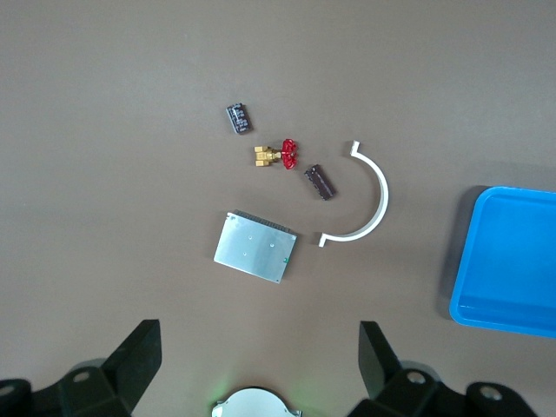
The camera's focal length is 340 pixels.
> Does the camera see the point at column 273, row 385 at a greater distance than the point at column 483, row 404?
Yes
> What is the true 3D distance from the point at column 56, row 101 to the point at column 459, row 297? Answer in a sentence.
That's roughly 0.825 m.
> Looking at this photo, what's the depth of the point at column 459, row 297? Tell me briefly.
Estimated at 0.610 m.
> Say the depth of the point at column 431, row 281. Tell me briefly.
0.641 m, roughly.
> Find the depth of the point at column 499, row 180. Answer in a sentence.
It's about 0.591 m away.
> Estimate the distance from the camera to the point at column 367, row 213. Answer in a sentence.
It's roughly 0.622 m from the lens.
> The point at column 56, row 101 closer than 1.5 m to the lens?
Yes
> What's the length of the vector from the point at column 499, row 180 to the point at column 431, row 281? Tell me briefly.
About 0.220 m, straight-line.
